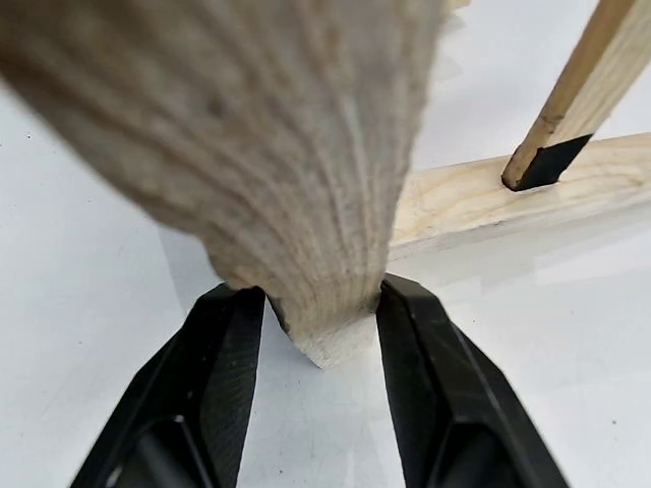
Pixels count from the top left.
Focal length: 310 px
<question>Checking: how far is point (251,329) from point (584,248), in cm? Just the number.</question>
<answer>17.1</answer>
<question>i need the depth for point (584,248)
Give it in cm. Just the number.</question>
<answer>15.6</answer>
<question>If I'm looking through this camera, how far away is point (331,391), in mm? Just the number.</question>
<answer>127</answer>
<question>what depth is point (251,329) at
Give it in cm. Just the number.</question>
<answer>7.8</answer>
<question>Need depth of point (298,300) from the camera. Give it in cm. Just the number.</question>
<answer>7.1</answer>
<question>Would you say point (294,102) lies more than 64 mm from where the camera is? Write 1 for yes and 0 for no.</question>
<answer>0</answer>
